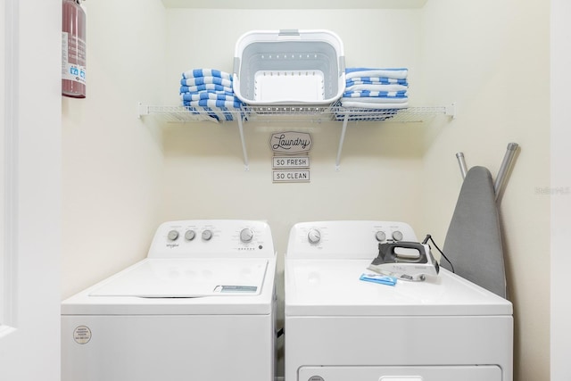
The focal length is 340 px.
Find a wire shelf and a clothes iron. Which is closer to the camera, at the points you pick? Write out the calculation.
Wire shelf: at (293, 114), depth ≈ 171.7 cm
Clothes iron: at (405, 260), depth ≈ 127.9 cm
Compare the depths: 127.9 < 171.7
Closer to the camera: clothes iron
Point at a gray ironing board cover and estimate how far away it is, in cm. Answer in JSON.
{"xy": [476, 234], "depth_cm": 123.1}
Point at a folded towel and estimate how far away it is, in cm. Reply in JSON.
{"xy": [375, 94], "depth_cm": 147.8}
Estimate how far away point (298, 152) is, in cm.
179.2
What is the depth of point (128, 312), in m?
0.99
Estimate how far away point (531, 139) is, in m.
1.08
